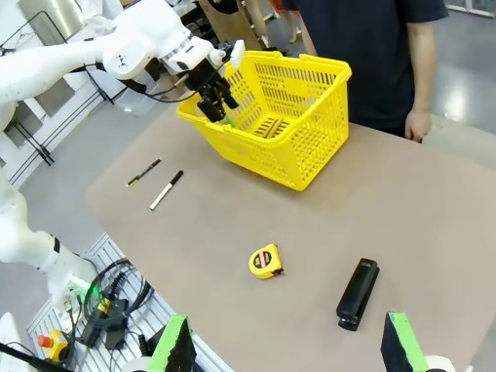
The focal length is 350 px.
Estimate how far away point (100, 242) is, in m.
1.14
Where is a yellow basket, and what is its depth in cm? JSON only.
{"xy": [268, 85], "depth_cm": 88.1}
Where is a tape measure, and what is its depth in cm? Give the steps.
Pixel: (266, 266)
Edge pixels: (251, 269), (278, 257)
Size in pixels = √((278 - 251)² + (269 - 257)²) = 30 px
Actual size ≈ 5.7 cm
Depth = focal length · actual size / size in pixels = 350 · 5.7 / 30 = 66.5 cm
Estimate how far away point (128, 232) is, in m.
0.89
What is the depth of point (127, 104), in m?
3.29
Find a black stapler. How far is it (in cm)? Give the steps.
Pixel: (355, 299)
Edge pixels: (343, 327), (369, 259)
Size in pixels = √((369 - 343)² + (327 - 259)²) = 73 px
Actual size ≈ 11.9 cm
Depth = focal length · actual size / size in pixels = 350 · 11.9 / 73 = 57.1 cm
